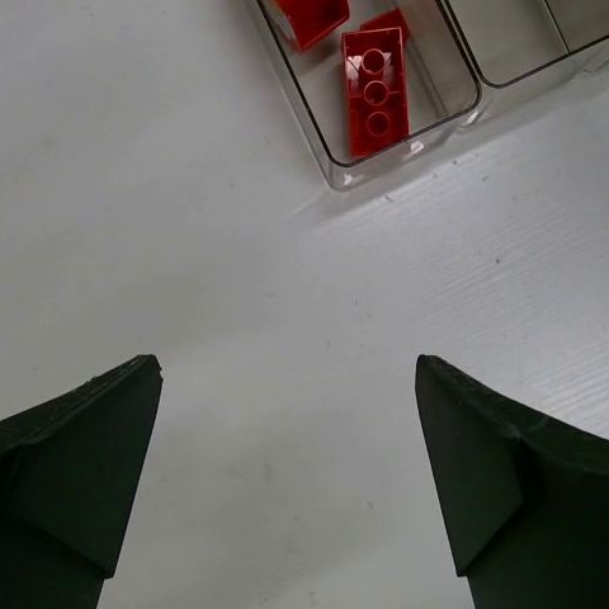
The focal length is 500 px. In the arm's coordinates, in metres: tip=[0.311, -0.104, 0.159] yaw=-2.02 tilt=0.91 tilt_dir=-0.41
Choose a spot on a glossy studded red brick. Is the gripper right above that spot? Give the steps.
Glossy studded red brick: at (373, 53)
Spot straight below the gripper: (308, 343)
Error right in the image ≈ 0.038 m
Error up in the image ≈ 0.155 m
Image right, in the arm's axes = (cos(yaw), sin(yaw)) = (cos(-2.02), sin(-2.02)) = (-0.434, -0.901)
Image up, in the arm's axes = (-sin(yaw), cos(yaw)) = (0.901, -0.434)
Move = error right × image right + error up × image up = 0.038 × (-0.434, -0.901) + 0.155 × (0.901, -0.434) = (0.123, -0.102) m
Target = tip + move = (0.311, -0.104) + (0.123, -0.102) = (0.434, -0.206) m
Length of the move = √(0.123² + (-0.102)²) = 0.160 m
Lined up (within 0.02 m)? 0.160 ≥ 0.02, so no
